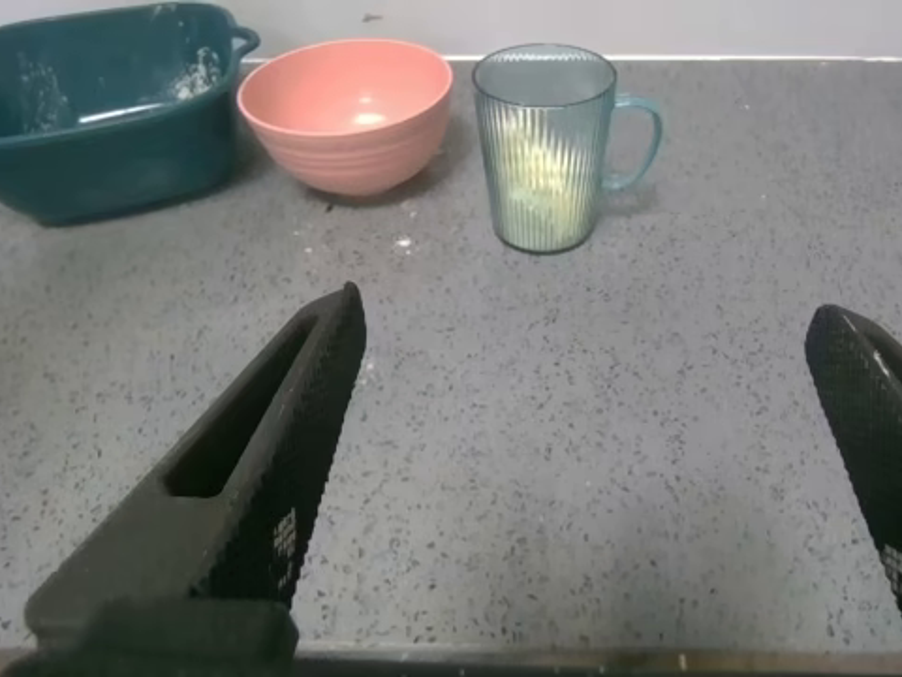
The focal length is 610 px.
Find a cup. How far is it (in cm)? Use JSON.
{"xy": [547, 145], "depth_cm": 34.8}
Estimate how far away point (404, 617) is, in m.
0.251
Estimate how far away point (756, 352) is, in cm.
35.0
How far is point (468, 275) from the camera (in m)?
0.396
